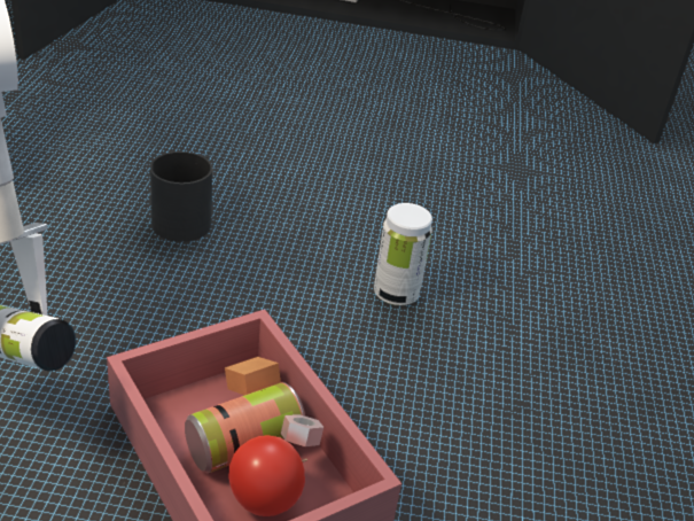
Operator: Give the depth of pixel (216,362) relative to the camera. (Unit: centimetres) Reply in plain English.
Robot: Roughly 111.5 centimetres from the viewpoint.
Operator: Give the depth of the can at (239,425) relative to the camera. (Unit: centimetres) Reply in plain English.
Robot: Roughly 98.7 centimetres from the viewpoint.
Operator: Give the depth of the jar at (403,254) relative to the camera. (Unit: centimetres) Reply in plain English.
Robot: Roughly 121.8 centimetres from the viewpoint.
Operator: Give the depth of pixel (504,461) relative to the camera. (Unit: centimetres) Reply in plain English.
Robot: Roughly 106.9 centimetres from the viewpoint.
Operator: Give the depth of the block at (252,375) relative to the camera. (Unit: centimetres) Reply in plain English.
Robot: Roughly 104.7 centimetres from the viewpoint.
